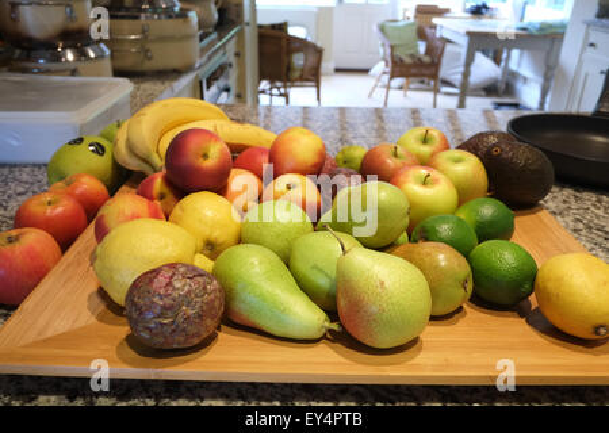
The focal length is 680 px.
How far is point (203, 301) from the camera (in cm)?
51.3
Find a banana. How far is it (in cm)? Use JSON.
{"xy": [226, 133], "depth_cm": 76.0}
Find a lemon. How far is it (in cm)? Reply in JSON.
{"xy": [140, 252], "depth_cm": 54.7}
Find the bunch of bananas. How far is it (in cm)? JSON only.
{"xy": [173, 121], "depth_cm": 78.2}
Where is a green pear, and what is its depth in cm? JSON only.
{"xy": [267, 294], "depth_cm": 53.7}
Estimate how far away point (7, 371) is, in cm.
51.1
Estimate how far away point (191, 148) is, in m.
0.638
